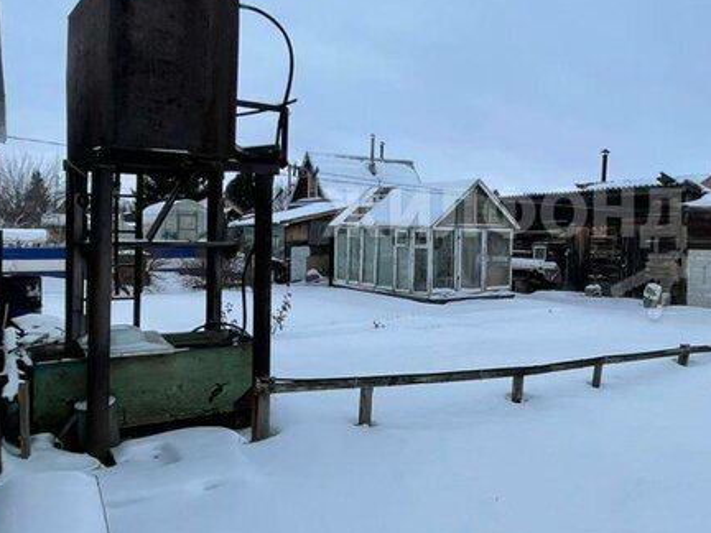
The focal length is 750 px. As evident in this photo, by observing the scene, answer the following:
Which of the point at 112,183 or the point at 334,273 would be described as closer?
the point at 112,183

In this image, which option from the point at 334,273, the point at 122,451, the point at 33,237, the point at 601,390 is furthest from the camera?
the point at 334,273

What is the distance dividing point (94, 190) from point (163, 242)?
0.72 meters

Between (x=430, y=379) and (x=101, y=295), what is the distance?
9.88 ft

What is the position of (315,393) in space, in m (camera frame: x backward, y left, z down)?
(-8.31, 0.38, 1.39)

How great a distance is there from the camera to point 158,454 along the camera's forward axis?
605cm

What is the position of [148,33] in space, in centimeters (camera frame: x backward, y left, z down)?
(-598, 141, -165)

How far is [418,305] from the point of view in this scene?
20308 millimetres

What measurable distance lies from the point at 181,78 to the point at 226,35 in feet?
1.63

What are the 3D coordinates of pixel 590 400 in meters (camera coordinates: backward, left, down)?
(-8.05, -2.64, 1.51)

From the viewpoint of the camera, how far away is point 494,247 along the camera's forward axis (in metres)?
22.5

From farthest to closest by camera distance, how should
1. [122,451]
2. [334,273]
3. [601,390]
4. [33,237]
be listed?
[334,273], [33,237], [601,390], [122,451]

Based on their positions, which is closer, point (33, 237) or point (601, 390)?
point (601, 390)

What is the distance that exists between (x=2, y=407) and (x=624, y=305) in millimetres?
17333

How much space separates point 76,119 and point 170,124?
1.18 meters

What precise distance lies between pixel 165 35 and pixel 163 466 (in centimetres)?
314

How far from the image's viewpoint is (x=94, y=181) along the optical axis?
6211mm

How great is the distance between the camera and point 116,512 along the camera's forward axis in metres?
4.96

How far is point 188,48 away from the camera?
6125mm

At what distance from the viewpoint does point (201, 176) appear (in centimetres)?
667

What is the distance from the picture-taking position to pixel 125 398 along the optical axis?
6.34 meters

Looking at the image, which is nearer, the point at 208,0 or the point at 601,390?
the point at 208,0

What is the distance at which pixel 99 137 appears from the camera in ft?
19.9
